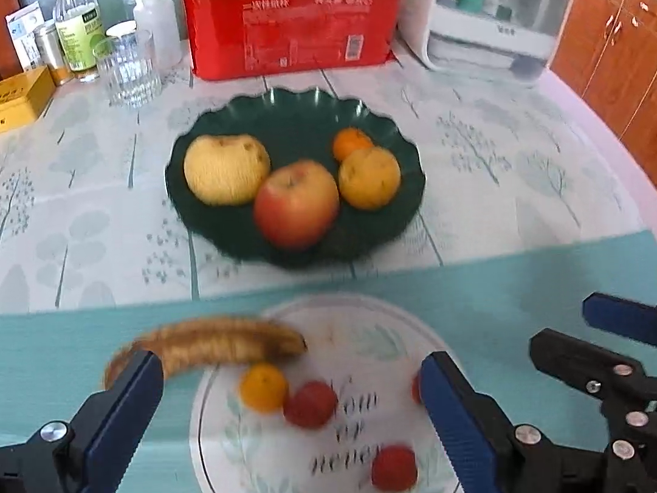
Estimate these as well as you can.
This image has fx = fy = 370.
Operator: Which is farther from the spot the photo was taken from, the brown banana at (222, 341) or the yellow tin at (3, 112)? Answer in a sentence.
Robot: Between the yellow tin at (3, 112) and the brown banana at (222, 341), the one that lies farther from the camera is the yellow tin.
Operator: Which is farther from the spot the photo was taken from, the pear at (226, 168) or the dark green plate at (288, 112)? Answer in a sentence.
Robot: Between the dark green plate at (288, 112) and the pear at (226, 168), the one that lies farther from the camera is the dark green plate.
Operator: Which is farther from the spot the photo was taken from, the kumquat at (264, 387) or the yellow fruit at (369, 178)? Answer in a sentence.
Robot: Between the yellow fruit at (369, 178) and the kumquat at (264, 387), the one that lies farther from the camera is the yellow fruit.
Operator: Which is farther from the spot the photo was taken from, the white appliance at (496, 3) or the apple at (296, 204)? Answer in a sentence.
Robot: Between the apple at (296, 204) and the white appliance at (496, 3), the one that lies farther from the camera is the white appliance.
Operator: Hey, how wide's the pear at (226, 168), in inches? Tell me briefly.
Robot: Width-wise, the pear at (226, 168) comes in at 2.9 inches.
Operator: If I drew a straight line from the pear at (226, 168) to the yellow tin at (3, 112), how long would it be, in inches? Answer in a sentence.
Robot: The 3D distance between the pear at (226, 168) and the yellow tin at (3, 112) comes to 16.4 inches.
